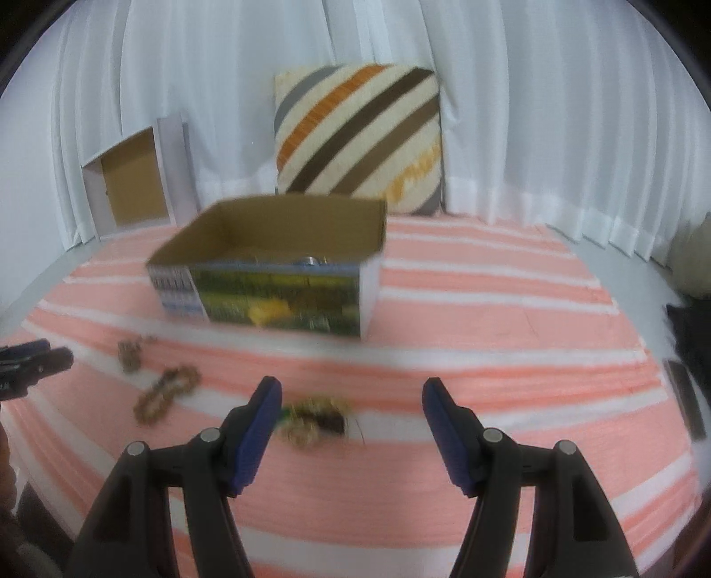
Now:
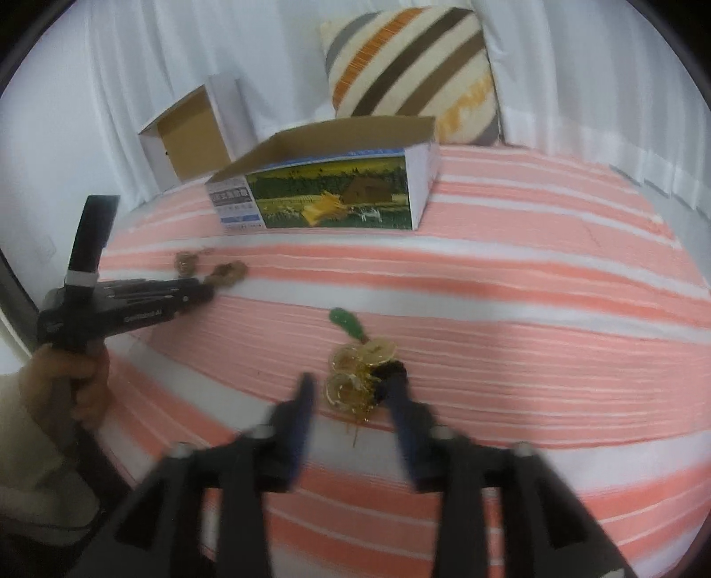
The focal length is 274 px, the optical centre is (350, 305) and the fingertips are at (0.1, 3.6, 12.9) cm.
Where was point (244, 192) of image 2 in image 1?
[187, 284]
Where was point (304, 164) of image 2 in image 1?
[253, 270]
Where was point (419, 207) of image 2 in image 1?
[368, 317]
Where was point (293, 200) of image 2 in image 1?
[239, 298]
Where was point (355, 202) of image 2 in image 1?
[304, 310]
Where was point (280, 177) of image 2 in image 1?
[226, 277]
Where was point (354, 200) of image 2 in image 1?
[303, 309]
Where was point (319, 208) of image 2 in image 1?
[265, 310]
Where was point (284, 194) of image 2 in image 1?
[229, 292]
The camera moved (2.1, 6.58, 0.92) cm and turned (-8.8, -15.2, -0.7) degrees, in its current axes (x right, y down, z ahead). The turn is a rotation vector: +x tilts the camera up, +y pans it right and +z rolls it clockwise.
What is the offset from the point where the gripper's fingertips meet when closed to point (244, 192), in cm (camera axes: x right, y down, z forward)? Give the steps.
In image 1: (187, 284)
Lens distortion: too large to triangulate
Depth by eye ≈ 28.9 cm
Right of the camera ≈ -12.7 cm
Down from the camera ≈ -13.5 cm
From the fingertips = (right, down, depth) − fingertips = (-12.7, -13.5, 28.9) − (0.1, 3.6, 12.9) = (-12.8, -17.1, 16.0) cm
Between the fingers? no
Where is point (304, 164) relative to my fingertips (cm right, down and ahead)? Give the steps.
In image 1: (253, 270)
Lens distortion: too large to triangulate
Depth by eye ≈ 23.9 cm
Right of the camera ≈ -4.5 cm
Down from the camera ≈ -13.7 cm
From the fingertips = (right, down, depth) − fingertips = (-4.5, -13.7, 23.9) − (0.1, 3.6, 12.9) = (-4.6, -17.3, 11.0) cm
Between the fingers? no
